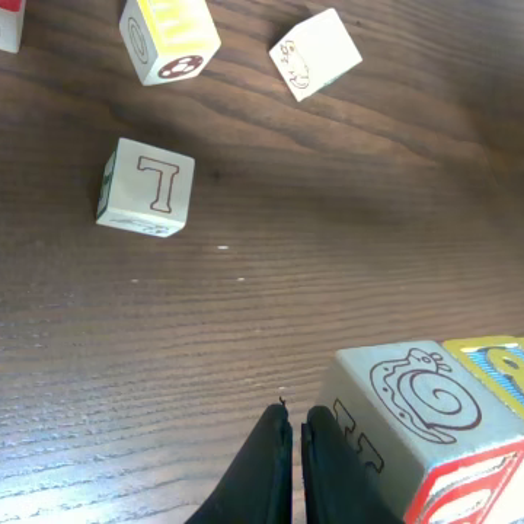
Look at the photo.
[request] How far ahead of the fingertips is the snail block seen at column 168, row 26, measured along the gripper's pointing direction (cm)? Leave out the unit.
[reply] 13.9
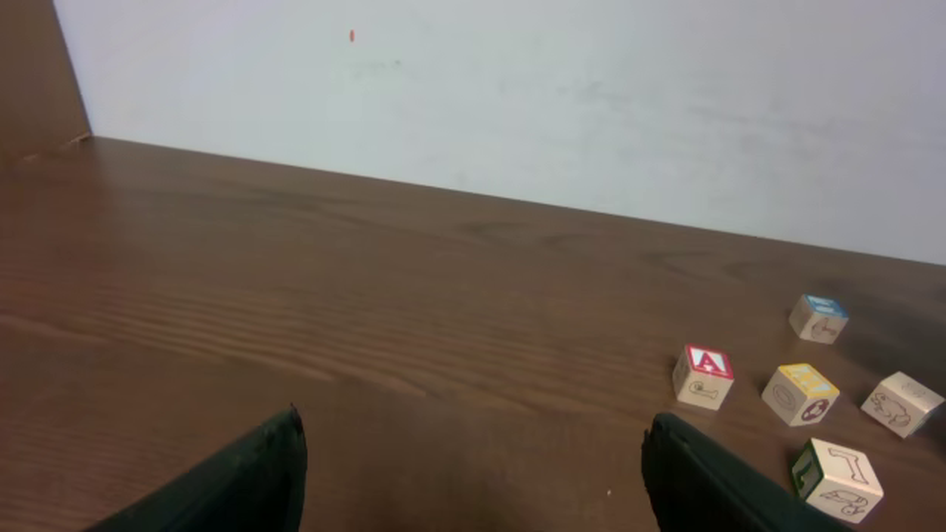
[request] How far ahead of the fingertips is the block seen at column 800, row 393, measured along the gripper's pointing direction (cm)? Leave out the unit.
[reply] 18.1
